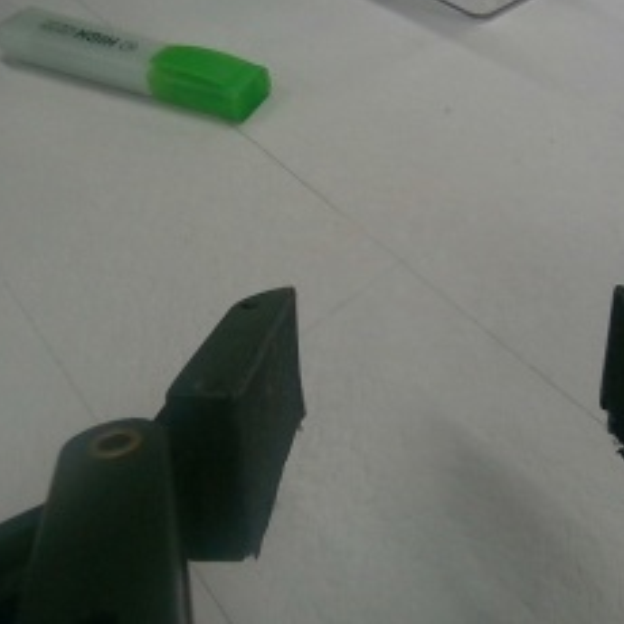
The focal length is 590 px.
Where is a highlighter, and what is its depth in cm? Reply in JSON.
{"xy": [131, 63], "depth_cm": 22.4}
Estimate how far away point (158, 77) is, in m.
0.22
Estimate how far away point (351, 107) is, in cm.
22.7
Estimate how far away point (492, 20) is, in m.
0.26
